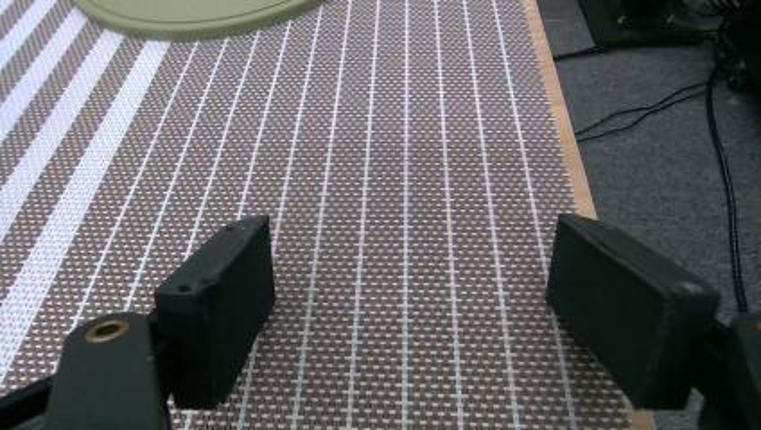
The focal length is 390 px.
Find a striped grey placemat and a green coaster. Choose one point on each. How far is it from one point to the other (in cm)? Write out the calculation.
Striped grey placemat: at (356, 120), depth ≈ 13.9 cm
Green coaster: at (169, 20), depth ≈ 16.9 cm
Gap across the image ≈ 9.8 cm
Depth gap = 16.9 - 13.9 = 3.0 cm
Total distance = √(gap across the image² + depth gap²) = √(9.8² + 3.0²) = 10.2 cm
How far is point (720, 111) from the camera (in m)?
0.999
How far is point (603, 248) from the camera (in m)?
0.072
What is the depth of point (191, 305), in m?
0.061
